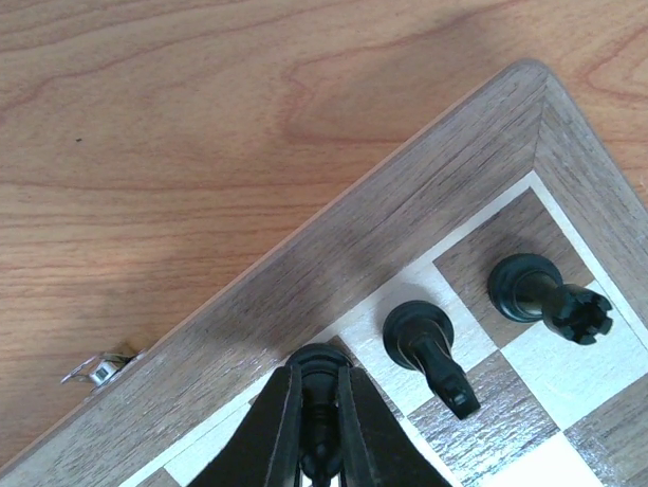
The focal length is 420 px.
| the spot at pixel (526, 272) or the spot at pixel (264, 14) farther away | the spot at pixel (264, 14) |
| farther from viewpoint the spot at pixel (528, 299) vs the spot at pixel (290, 163) | the spot at pixel (290, 163) |
| distance from camera to the spot at pixel (619, 340) | 109 millimeters |
